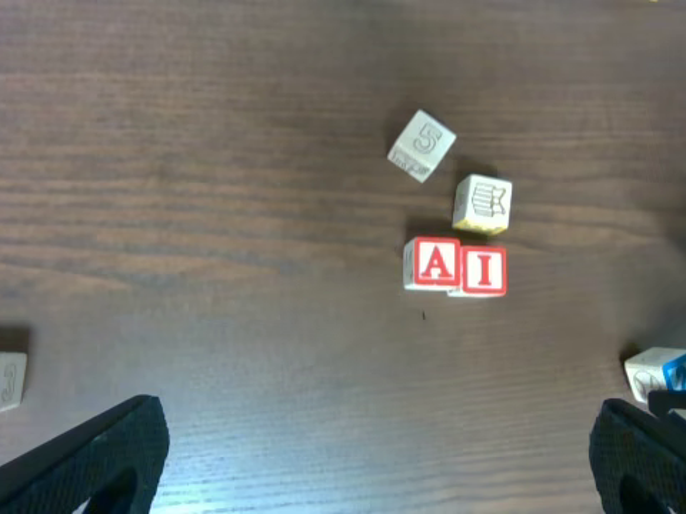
Prompt: Judge whether the surface at (665,62) lies more than 490 millimetres away from the camera. Reply YES or NO.
Response: NO.

Prompt: Tell me how far into the scene the surface at (60,476) sits, measured from the camera. Roughly is fine.
Response: 68 millimetres.

Prompt: How far into the scene is the surface at (402,220), counting from the camera? Roughly is fine.
Response: 315 millimetres.

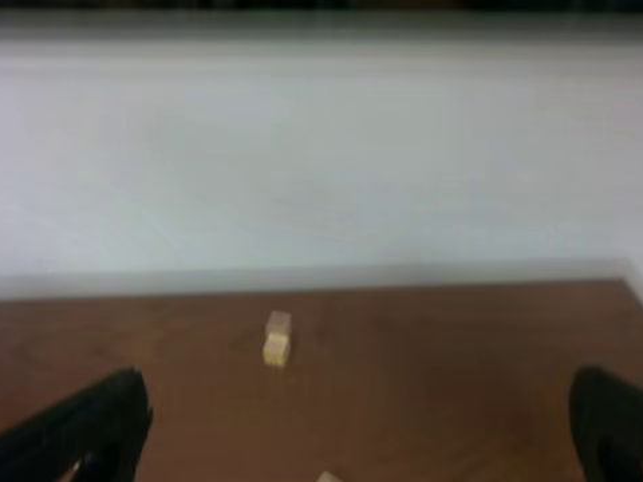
Prompt: Judge whether the surface at (255,131) lies more than 300 millimetres away from the camera. Reply YES or NO.
Response: YES.

Prompt: Tell me how far into the scene the surface at (30,225) sits, measured from the camera. Roughly is fine.
Response: 704 millimetres.

Prompt: How far into the scene is the surface at (47,394), counting from the camera? Roughly is fine.
Response: 592 millimetres.

